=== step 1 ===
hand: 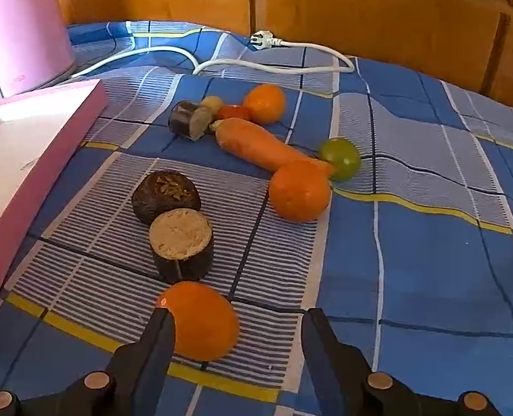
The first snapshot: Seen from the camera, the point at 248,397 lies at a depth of 13 cm.
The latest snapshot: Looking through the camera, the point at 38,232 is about 20 cm away.
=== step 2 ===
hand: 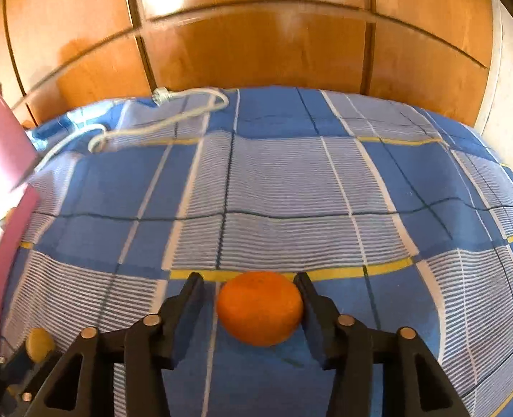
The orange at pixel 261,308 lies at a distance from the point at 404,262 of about 11 cm.
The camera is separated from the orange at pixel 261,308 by 9 cm.
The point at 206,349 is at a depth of 10 cm.
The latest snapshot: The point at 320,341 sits 7 cm from the camera.
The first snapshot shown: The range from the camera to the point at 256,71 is 37 cm.
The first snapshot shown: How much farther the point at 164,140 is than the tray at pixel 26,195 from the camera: 9 cm.
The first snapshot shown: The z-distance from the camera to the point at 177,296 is 14 cm.
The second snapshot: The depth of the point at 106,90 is 32 cm.
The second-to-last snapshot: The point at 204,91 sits 34 cm from the camera.
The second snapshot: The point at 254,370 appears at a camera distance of 9 cm.
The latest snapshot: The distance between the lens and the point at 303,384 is 8 cm.
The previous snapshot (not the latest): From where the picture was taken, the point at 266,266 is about 19 cm away.
